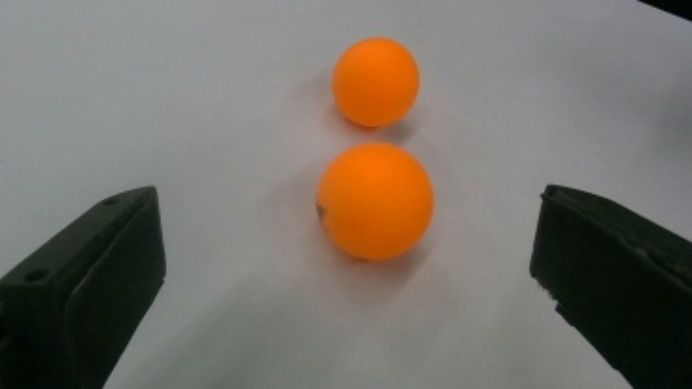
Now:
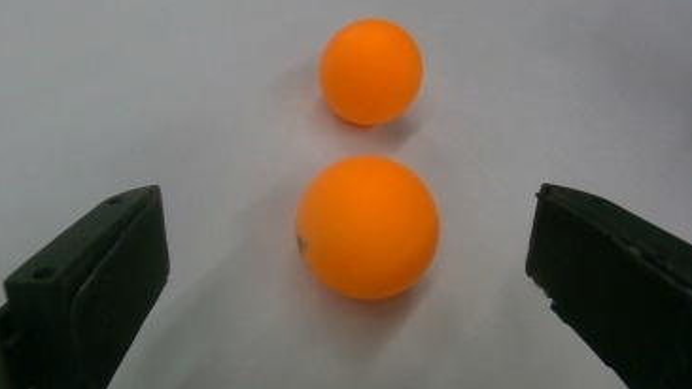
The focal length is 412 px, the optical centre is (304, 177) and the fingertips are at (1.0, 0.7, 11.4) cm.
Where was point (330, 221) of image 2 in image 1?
[347, 190]
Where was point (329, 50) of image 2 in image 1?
[341, 63]
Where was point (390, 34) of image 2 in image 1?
[393, 51]
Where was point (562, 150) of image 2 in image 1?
[542, 152]
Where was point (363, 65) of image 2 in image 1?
[370, 74]
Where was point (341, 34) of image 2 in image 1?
[350, 50]
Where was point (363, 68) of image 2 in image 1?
[370, 77]
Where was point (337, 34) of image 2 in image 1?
[347, 50]
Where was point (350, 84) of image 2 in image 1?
[359, 90]
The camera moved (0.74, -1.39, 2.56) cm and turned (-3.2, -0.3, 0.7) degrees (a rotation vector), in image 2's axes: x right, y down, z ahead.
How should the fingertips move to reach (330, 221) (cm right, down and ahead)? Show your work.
In image 1: (347, 190)
Lens distortion: small
Without the rotation = (347, 190) rotated by (3.2, 0.3, -0.7) degrees = (349, 166)
Shift in y = 166 − 221 = -55 px
Pixels from centre = 166 − 177 = -11 px
Depth = (focal length × move down − pixels from centre × move ahead) / shift = (412 × (-1.39) − (-11) × 2.56) / (-55) = (-572.68 − (-28.16)) / (-55) = -544.52 / (-55) = 9.9 cm
Right of the camera = (x − centre x) × depth / focal length = (330 − 304) × 9.9 / 412 = 0.6 cm
Down from the camera = (y − centre y) × depth / focal length = (221 − 177) × 9.9 / 412 = 1.1 cm
From the fingertips = (right, down, depth) − fingertips = (0.6, 1.1, 9.9) − (1.0, 0.7, 11.4) = (-0.4, 0.4, -1.5) cm
If I closed now, would that point be between the fingertips? yes
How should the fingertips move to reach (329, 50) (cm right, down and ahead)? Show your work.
In image 1: (341, 63)
Lens distortion: small
Without the rotation = (341, 63) rotated by (3.2, 0.3, -0.7) degrees = (342, 37)
Shift in x = 342 − 329 = 13 px
Pixels from centre = 342 − 304 = 38 px
Depth = (focal length × move right − pixels from centre × move ahead) / shift = (412 × 0.74 − 38 × 2.56) / 13 = (304.88 − 97.28) / 13 = 207.6 / 13 = 16.0 cm
Right of the camera = (x − centre x) × depth / focal length = (329 − 304) × 16.0 / 412 = 1.0 cm
Down from the camera = (y − centre y) × depth / focal length = (50 − 177) × 16.0 / 412 = -4.9 cm
From the fingertips = (right, down, depth) − fingertips = (1.0, -4.9, 16.0) − (1.0, 0.7, 11.4) = (0.0, -5.6, 4.6) cm
If I closed now, would that point be between the fingertips? no
